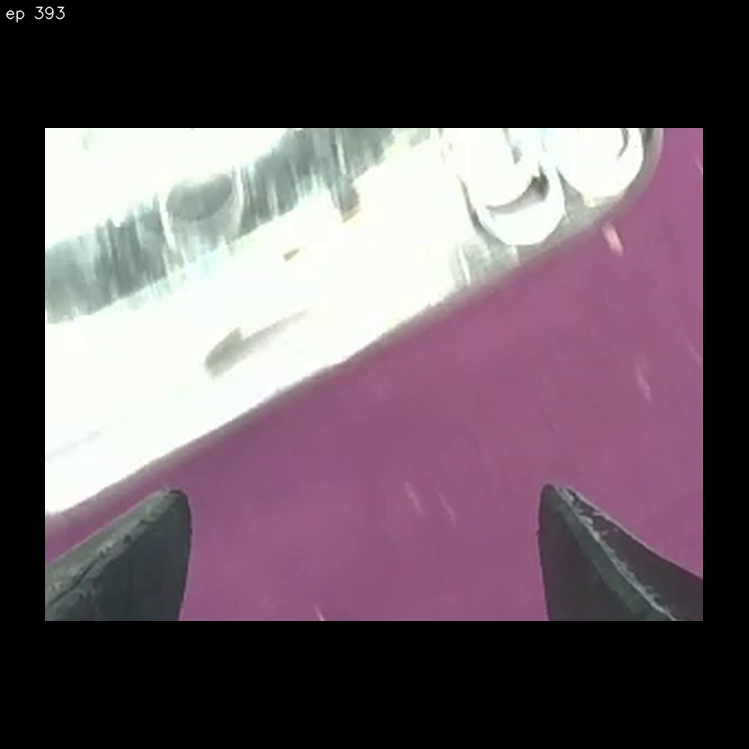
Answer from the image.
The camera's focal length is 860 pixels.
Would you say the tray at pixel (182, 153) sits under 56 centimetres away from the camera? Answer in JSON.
{"value": true}

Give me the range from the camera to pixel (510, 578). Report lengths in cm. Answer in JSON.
{"value_cm": 26}

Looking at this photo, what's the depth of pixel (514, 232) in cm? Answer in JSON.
{"value_cm": 26}

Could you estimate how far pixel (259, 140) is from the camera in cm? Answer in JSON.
{"value_cm": 26}

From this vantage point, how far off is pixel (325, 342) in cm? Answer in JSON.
{"value_cm": 26}

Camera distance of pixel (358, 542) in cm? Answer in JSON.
{"value_cm": 26}

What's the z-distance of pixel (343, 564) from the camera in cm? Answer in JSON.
{"value_cm": 26}

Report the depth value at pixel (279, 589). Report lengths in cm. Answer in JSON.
{"value_cm": 26}

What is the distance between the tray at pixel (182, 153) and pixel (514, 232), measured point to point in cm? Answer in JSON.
{"value_cm": 10}

